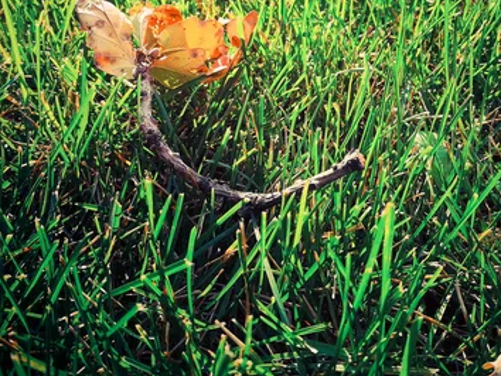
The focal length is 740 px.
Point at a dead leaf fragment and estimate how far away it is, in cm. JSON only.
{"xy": [163, 41], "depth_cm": 32.6}
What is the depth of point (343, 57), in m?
0.365
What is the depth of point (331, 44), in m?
0.367
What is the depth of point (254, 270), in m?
0.265
